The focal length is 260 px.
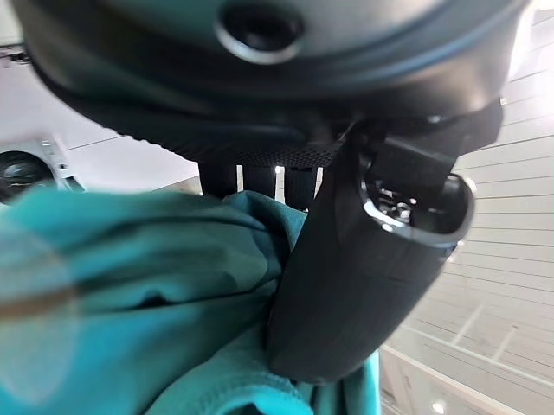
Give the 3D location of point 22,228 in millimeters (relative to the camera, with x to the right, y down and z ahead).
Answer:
(-118, 5, 115)

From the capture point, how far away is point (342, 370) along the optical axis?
0.094 meters

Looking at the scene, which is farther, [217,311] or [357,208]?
[217,311]

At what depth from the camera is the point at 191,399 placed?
3.61 inches

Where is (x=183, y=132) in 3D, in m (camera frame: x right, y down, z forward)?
(-0.027, -0.022, 0.069)

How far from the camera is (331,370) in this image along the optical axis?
0.095 meters

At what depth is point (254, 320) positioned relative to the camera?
0.365 feet

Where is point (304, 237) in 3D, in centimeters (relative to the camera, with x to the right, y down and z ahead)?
(0.5, 0.6, 8.2)

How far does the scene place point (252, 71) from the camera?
0.055m

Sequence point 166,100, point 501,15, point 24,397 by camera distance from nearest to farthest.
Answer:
point 501,15
point 166,100
point 24,397

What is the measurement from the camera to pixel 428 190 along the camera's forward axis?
0.072 meters

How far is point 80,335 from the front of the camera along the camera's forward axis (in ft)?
0.323

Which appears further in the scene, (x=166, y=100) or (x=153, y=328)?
(x=153, y=328)

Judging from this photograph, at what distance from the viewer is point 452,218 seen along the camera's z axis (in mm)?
72

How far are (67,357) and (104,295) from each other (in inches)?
0.92

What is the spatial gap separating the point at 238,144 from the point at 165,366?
89 millimetres

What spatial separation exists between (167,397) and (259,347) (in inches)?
1.43

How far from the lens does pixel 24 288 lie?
10.4cm

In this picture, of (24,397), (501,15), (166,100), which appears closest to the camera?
(501,15)

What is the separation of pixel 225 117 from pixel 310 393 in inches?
4.05

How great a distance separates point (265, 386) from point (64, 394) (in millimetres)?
71

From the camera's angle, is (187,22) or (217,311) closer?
(187,22)

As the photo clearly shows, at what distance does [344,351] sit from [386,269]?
0.120ft
